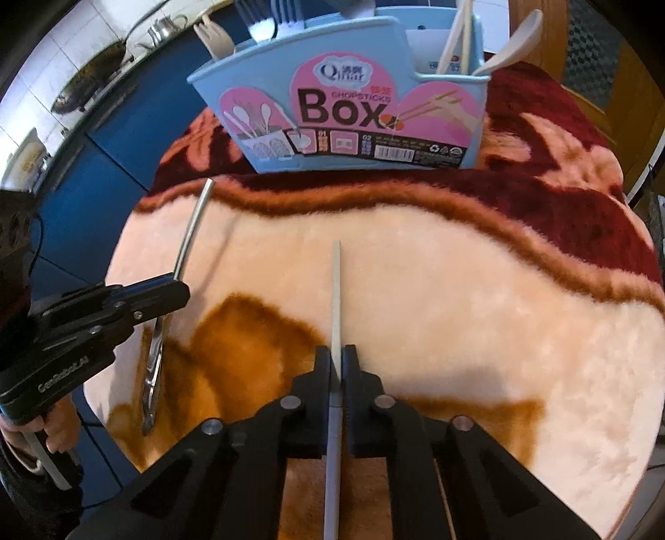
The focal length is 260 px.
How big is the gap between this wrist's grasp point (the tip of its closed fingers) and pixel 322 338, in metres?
0.013

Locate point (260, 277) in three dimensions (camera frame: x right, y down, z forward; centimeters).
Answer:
(-4.6, -0.7, 15.6)

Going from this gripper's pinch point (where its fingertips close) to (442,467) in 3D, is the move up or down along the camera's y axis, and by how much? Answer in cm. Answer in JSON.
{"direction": "down", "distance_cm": 2.0}

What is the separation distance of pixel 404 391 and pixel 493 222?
10.8 cm

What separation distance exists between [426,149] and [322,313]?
0.405ft

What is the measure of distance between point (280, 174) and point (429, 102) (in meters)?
0.127

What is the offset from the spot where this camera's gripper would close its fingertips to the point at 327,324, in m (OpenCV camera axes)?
(-0.004, -0.018, 0.004)

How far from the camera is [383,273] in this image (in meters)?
0.134

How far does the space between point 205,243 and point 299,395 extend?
15.0 cm

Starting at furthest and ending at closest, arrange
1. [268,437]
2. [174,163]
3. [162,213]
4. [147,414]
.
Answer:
[174,163]
[162,213]
[147,414]
[268,437]

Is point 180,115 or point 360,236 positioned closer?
point 360,236

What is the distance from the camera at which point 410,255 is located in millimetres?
133

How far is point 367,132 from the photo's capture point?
5.40 inches

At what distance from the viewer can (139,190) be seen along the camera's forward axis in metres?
0.530

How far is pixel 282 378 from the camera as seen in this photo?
13.0 centimetres

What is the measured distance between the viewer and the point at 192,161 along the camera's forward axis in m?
0.255

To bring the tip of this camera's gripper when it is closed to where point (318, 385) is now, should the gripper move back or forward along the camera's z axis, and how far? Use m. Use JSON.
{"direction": "back", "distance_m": 0.039}

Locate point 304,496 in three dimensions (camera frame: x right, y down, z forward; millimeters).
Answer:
(-15, 110, 102)

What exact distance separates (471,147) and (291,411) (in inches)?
6.96

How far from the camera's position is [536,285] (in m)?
0.106

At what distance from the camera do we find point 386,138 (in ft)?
0.455

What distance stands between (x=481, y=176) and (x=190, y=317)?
22.6 centimetres

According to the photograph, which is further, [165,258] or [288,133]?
[165,258]

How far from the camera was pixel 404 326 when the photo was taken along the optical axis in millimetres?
122

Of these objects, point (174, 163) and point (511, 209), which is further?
point (174, 163)

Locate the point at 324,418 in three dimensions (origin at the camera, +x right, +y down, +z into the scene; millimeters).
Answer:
(-3, 42, 75)

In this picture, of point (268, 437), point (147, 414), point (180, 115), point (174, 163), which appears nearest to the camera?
point (268, 437)
